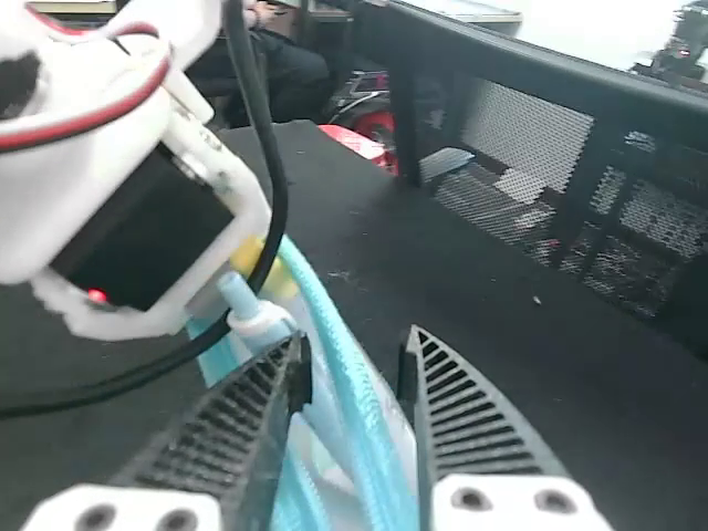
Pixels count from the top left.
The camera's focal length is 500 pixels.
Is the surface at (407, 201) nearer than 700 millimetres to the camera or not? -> yes
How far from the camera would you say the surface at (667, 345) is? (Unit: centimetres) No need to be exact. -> ~40 centimetres
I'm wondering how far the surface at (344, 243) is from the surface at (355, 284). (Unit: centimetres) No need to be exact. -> ~6 centimetres
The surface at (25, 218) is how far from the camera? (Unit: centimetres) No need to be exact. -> ~10 centimetres
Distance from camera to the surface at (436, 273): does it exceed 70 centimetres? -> no
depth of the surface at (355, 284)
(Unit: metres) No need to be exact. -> ~0.42 metres
